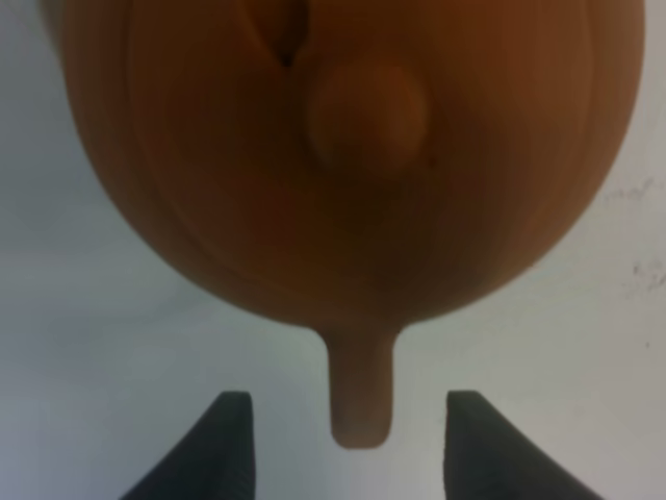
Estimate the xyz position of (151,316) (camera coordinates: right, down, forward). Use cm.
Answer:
(-5.1, 1.9, 17.9)

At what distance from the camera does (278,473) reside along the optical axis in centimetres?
21.7

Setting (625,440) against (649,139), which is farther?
(625,440)

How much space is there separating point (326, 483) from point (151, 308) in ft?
0.302

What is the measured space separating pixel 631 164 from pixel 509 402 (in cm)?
8.5

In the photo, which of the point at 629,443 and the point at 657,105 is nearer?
the point at 657,105

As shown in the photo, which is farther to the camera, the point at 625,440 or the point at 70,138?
the point at 625,440

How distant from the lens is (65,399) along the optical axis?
194 mm

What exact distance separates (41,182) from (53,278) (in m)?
0.029

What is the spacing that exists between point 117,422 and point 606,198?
158 mm

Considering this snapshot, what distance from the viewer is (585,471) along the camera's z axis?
22.5 centimetres

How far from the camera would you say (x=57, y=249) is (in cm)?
16.6

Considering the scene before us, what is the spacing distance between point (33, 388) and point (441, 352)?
0.123 meters

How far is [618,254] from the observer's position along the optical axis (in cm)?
17.7

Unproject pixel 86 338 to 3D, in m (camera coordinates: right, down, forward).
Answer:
(-0.070, 0.026, 0.182)

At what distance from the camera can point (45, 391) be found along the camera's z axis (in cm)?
19.1

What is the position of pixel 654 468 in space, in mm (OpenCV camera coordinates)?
(115, 78, 227)

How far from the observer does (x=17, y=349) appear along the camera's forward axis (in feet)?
0.598

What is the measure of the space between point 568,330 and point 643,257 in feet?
0.099

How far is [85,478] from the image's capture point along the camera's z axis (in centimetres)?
21.3

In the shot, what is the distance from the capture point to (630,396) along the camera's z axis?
8.15 inches
